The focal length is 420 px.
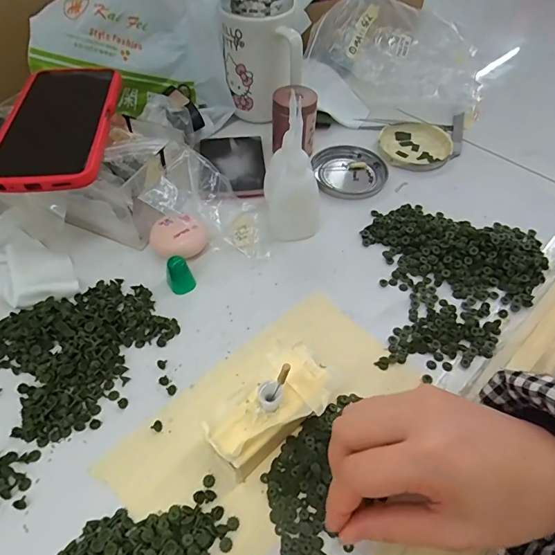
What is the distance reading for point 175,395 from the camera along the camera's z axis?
288 millimetres

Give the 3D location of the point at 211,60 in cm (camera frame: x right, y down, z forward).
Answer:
(-7.4, -24.3, 46.7)

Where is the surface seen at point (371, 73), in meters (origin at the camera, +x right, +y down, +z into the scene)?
(0.112, -0.243, 0.498)

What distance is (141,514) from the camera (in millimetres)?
242

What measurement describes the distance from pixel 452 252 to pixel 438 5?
2.442ft

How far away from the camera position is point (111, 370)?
0.29 m

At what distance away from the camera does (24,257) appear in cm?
34.9

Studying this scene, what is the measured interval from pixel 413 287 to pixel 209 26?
1.177 ft

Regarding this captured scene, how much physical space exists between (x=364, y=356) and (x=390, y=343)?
0.02 m

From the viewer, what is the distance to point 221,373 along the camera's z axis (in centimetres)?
29.8

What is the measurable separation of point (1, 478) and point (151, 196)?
212 millimetres

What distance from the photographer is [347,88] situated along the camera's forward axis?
0.52 metres

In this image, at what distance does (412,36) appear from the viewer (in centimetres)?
52.0

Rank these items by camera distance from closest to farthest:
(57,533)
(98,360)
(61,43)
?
(57,533), (98,360), (61,43)

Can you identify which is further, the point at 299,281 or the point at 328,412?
the point at 299,281

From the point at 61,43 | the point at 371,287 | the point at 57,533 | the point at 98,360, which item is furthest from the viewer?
the point at 61,43

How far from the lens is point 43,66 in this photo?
409 millimetres

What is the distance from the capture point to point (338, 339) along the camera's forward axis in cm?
31.6

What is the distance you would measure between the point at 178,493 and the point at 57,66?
15.85 inches

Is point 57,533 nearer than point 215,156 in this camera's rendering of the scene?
Yes

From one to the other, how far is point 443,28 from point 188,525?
0.57 metres

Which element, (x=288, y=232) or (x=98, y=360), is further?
(x=288, y=232)

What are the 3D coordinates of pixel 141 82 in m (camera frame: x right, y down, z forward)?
(-0.153, -0.220, 0.469)
